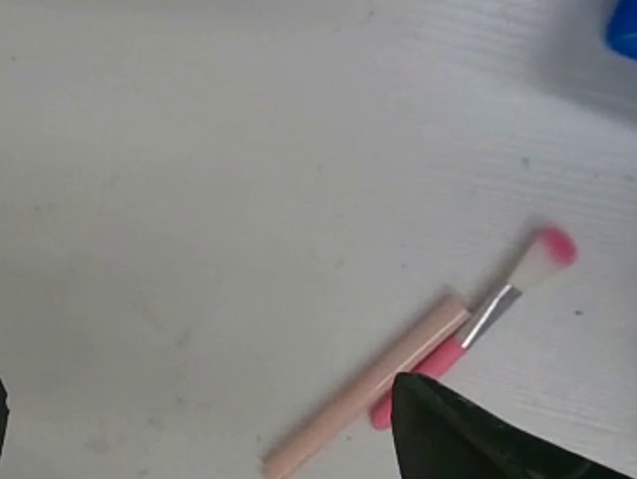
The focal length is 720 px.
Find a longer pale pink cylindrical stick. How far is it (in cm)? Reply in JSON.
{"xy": [442, 321], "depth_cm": 33.2}
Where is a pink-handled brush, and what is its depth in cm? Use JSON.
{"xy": [553, 251], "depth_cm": 31.9}
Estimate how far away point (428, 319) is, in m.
0.336
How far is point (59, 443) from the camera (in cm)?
39.1
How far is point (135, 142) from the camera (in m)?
0.340
